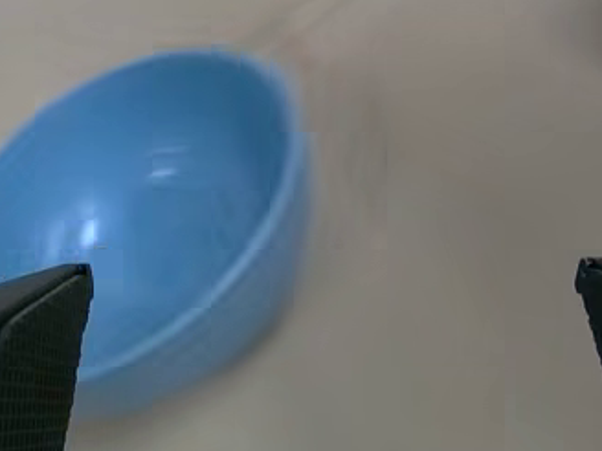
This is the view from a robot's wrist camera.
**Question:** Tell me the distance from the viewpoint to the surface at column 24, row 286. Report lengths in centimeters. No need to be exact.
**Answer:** 9 cm

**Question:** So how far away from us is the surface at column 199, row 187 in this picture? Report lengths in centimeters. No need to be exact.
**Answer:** 29 cm

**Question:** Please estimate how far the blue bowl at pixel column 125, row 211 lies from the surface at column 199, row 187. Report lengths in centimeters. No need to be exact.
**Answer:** 3 cm

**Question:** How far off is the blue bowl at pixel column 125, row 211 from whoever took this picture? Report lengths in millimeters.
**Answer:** 294 mm

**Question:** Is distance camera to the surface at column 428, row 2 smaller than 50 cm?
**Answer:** Yep

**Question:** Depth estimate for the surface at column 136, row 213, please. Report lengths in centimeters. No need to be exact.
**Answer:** 29 cm

